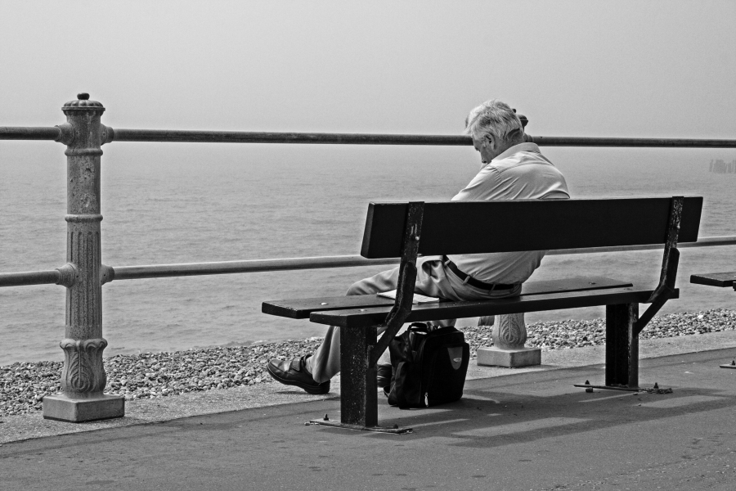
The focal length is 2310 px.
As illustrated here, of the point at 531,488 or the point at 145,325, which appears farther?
the point at 145,325

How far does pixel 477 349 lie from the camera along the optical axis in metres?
12.5

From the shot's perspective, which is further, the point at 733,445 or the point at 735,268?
the point at 735,268

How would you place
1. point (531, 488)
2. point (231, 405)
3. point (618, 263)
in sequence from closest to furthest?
point (531, 488), point (231, 405), point (618, 263)

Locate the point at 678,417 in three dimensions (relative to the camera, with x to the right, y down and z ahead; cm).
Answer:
(124, 69, 926)

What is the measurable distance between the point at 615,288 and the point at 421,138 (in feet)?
5.05

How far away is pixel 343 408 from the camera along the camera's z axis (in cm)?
893

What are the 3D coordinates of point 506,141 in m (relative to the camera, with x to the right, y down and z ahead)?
(0.60, -0.45, 10.07)

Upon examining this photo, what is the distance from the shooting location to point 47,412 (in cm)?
918

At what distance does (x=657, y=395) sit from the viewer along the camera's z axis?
10.4 metres

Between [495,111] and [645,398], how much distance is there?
4.69 feet

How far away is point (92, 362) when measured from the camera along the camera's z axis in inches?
362

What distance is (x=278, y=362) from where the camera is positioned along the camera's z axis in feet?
34.2

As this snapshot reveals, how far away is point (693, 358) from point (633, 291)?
92.6 inches

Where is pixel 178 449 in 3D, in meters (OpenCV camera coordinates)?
(-0.66, 0.71, 8.10)

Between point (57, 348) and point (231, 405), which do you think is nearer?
point (231, 405)

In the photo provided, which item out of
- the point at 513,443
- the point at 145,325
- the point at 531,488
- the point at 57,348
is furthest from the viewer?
the point at 145,325

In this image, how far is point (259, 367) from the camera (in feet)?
57.6

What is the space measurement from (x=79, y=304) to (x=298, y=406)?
1.15 meters

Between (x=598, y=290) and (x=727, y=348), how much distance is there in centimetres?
290

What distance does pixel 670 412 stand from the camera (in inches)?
374

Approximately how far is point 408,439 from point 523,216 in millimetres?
1239

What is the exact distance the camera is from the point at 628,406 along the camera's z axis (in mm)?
9820
